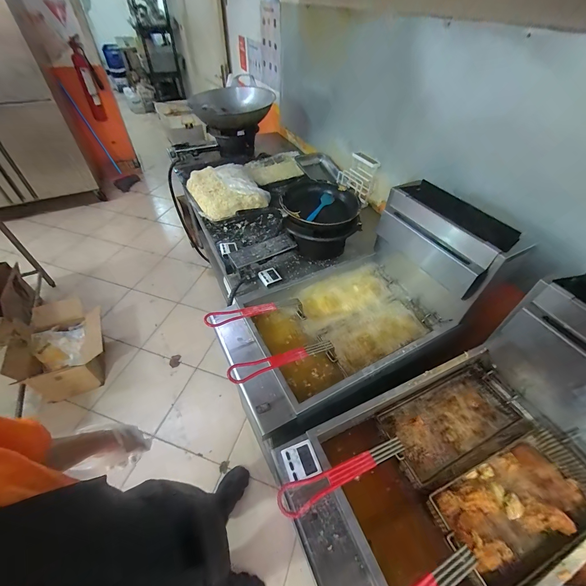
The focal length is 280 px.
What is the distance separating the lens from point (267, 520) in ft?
3.853

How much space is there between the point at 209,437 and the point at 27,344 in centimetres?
112.2

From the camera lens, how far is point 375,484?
628 mm

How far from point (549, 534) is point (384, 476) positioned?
30.5 centimetres

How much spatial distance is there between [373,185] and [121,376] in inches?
67.22

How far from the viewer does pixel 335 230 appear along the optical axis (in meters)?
0.986

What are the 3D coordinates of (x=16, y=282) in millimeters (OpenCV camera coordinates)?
(-1681, -64, 1724)

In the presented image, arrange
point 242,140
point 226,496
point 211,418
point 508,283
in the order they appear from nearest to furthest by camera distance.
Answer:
point 508,283, point 226,496, point 211,418, point 242,140

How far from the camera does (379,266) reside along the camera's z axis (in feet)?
3.437

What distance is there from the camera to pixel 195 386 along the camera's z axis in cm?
158.5

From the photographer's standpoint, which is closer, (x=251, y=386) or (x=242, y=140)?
(x=251, y=386)

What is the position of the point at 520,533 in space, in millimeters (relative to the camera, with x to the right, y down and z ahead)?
(451, 477, 560)

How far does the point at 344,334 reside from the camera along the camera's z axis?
87.3 cm

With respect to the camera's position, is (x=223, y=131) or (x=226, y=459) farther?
(x=223, y=131)

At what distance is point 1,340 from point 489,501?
7.732 ft

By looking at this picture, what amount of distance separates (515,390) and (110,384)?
184.1cm

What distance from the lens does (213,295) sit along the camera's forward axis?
1997 millimetres

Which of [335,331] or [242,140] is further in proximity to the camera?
[242,140]

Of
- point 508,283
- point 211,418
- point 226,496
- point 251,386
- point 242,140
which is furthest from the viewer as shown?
point 242,140

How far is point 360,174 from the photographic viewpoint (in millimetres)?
1309

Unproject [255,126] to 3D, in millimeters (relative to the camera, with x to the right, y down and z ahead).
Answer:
(-212, -950, 1615)

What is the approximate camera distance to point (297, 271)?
1076 mm

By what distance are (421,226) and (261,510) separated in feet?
4.259
